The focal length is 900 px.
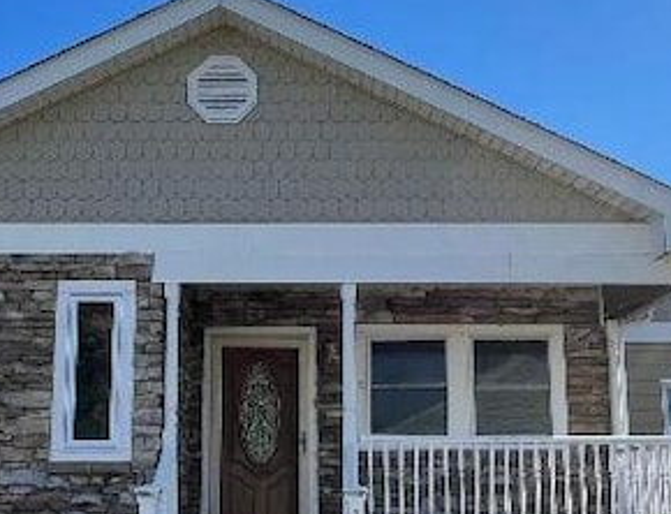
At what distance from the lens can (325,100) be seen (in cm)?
845

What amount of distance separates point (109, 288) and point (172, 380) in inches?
39.2

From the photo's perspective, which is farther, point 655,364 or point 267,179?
point 655,364

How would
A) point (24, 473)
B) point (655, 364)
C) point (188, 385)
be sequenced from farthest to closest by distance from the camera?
1. point (655, 364)
2. point (188, 385)
3. point (24, 473)

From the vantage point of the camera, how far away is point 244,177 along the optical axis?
817cm

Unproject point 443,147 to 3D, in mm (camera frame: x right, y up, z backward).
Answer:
(956, 974, -8447)

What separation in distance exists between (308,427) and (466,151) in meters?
3.04

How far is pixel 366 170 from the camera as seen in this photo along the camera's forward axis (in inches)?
327

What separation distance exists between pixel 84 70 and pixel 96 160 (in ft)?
2.59

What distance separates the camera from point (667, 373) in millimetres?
12426

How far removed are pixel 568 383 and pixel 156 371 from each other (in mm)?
4264

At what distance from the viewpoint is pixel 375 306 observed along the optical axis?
9300mm

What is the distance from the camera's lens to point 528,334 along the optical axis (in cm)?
944

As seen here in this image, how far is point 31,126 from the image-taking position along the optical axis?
8105 millimetres

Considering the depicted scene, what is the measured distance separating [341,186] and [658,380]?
21.0 feet

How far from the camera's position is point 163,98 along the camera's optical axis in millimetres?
8303

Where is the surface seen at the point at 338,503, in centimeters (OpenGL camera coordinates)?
(4, -241, -858)

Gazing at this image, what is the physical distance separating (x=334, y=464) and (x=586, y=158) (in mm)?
3659

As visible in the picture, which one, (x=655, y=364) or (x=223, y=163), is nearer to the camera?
(x=223, y=163)

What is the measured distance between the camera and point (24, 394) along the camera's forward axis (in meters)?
7.39

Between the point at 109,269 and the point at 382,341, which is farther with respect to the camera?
the point at 382,341

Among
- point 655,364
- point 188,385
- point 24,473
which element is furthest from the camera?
point 655,364

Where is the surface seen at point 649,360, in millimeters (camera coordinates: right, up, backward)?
(4227, -1423, -12478)
